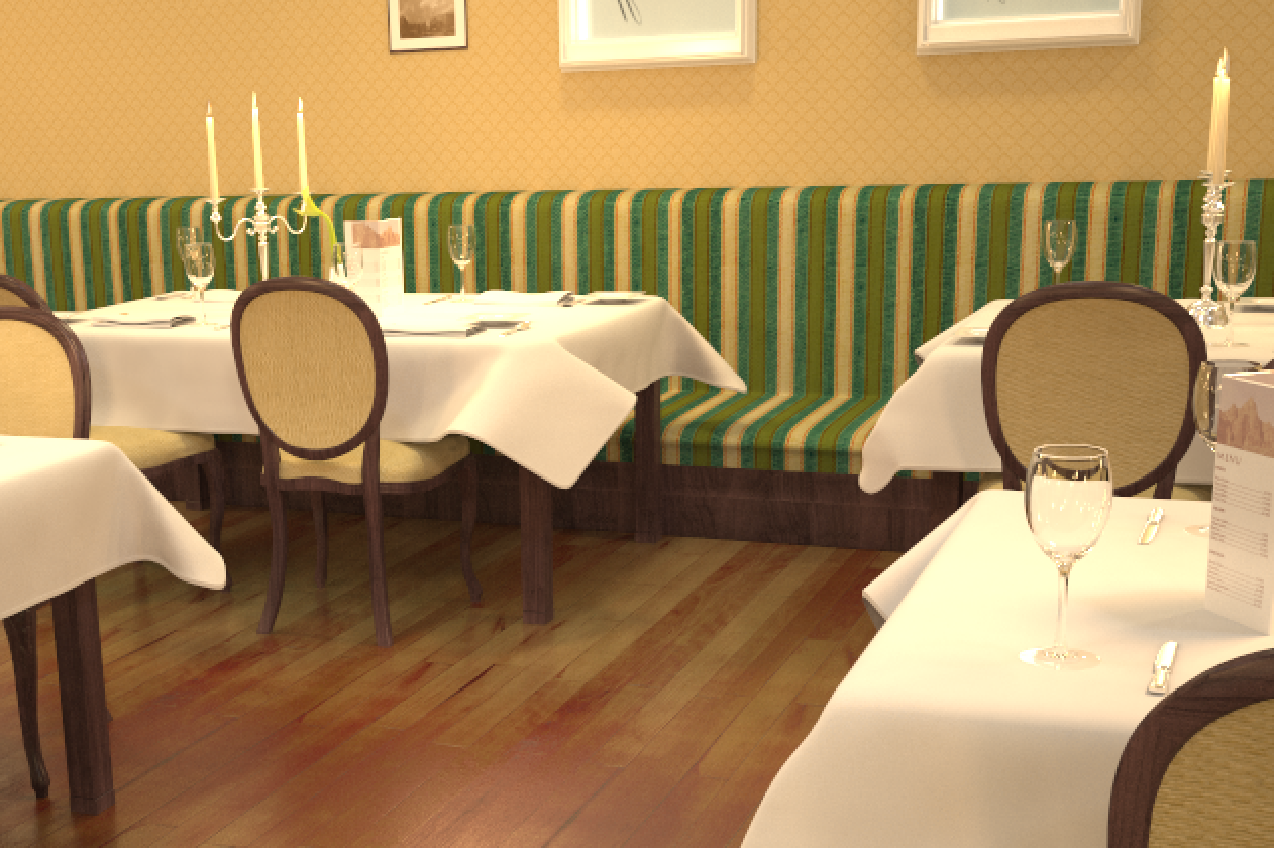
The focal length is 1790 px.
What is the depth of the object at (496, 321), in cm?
489.9
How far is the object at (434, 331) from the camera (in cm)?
478.2
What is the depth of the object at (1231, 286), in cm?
397.7
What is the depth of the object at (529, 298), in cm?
538.1
